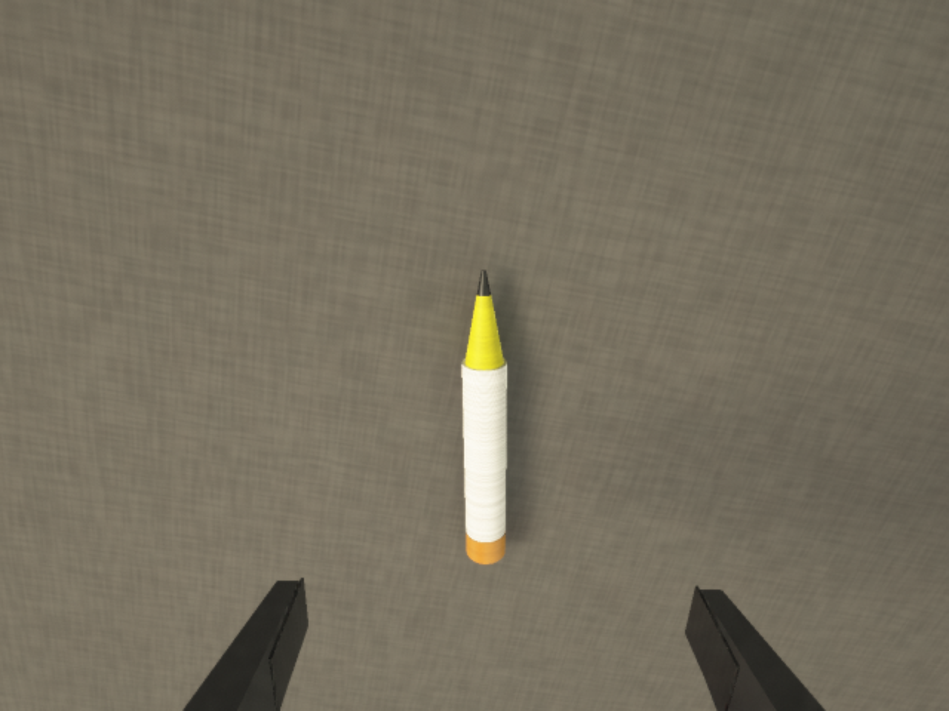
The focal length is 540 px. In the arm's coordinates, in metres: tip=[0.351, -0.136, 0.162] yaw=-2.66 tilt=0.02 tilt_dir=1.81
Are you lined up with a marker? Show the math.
Marker: pixel (485, 433)
Where the gripper would land: (490, 435)
Gap right in the picture ≈ -0.002 m
Gap up in the picture ≈ 0.001 m
Picture right, in the arm's axes = (cos(yaw), sin(yaw)) = (cos(-2.66), sin(-2.66)) = (-0.886, -0.463)
Picture up, in the arm's axes = (-sin(yaw), cos(yaw)) = (0.463, -0.886)
Move = gap right × picture right + gap up × picture up = -0.002 × (-0.886, -0.463) + 0.001 × (0.463, -0.886) = (0.002, 0.000) m
New position = tip + move = (0.351, -0.136) + (0.002, 0.000) = (0.353, -0.136) m
Length of the move = √(0.002² + 0.000²) = 0.002 m
Lined up (within 0.02 m)? 0.002 < 0.02, so yes
